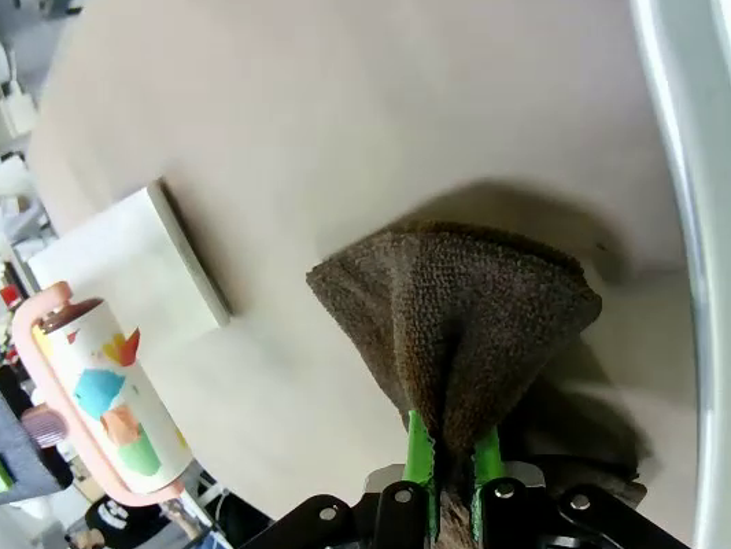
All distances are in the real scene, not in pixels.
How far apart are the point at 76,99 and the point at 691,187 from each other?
1.346 feet

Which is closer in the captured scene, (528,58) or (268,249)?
(528,58)

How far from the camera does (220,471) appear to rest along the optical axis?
0.671m

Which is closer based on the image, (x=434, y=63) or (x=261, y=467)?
(x=434, y=63)

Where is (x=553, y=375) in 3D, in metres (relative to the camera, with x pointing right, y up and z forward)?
(0.067, -0.035, 0.167)

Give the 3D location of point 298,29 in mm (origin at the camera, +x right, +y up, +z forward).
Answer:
(-24, 88, 165)

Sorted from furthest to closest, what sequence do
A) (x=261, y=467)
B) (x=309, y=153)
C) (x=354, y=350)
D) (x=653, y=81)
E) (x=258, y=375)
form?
(x=261, y=467), (x=258, y=375), (x=354, y=350), (x=309, y=153), (x=653, y=81)

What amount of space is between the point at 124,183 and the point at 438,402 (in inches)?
12.53

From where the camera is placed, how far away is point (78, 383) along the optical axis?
20.8 cm

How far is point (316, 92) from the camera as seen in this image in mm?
176

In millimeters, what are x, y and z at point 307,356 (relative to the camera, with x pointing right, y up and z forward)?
(-33, -47, 284)

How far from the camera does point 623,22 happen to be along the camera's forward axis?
0.098m

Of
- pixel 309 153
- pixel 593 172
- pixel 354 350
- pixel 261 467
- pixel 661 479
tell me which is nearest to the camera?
pixel 593 172

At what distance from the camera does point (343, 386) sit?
273 mm

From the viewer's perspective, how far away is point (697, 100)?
95 millimetres

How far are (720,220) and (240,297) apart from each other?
0.263m

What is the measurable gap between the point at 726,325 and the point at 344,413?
0.725 ft

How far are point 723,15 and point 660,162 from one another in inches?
1.66

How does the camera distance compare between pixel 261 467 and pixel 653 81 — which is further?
pixel 261 467

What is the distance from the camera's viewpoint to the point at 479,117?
0.454 ft

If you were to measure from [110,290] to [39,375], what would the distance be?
0.361 ft

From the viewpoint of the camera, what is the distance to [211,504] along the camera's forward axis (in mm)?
2035

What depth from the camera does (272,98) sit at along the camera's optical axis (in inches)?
7.59
